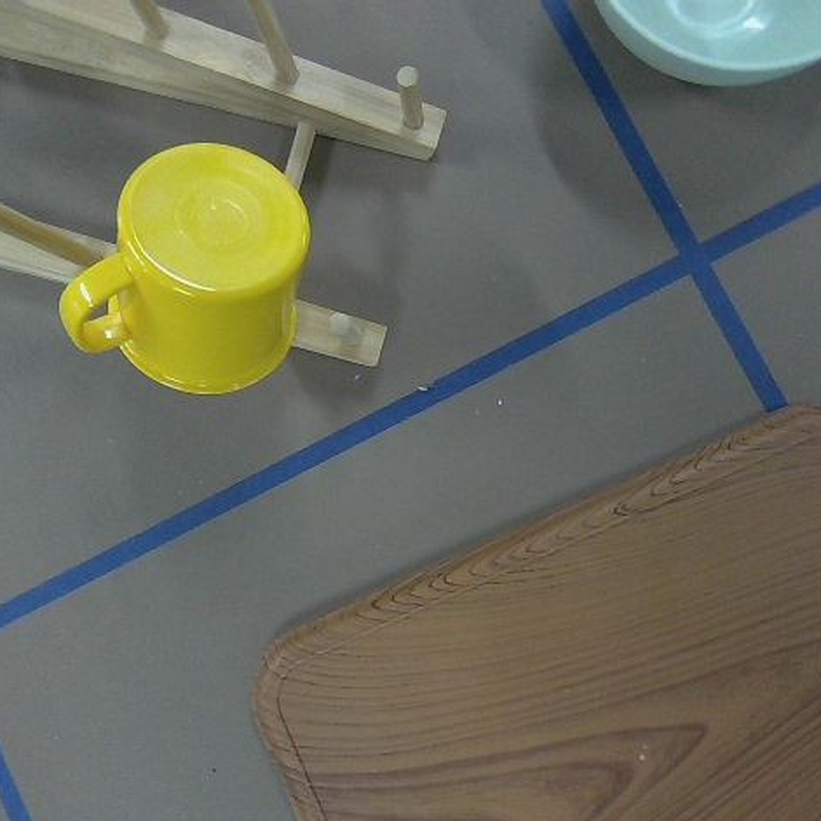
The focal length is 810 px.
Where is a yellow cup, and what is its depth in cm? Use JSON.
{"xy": [199, 283], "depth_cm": 27.0}
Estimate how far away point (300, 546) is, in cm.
37.8
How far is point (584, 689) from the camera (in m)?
0.351
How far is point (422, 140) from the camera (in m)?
0.360
